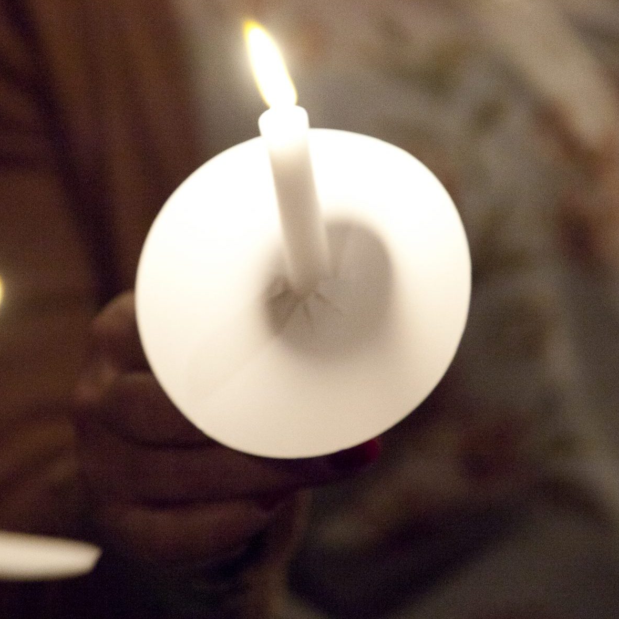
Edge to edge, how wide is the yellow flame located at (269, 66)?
~8mm
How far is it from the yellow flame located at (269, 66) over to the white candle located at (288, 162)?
~39mm
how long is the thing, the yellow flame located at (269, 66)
~23mm
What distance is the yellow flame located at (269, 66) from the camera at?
~225mm
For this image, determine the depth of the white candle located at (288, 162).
~198mm
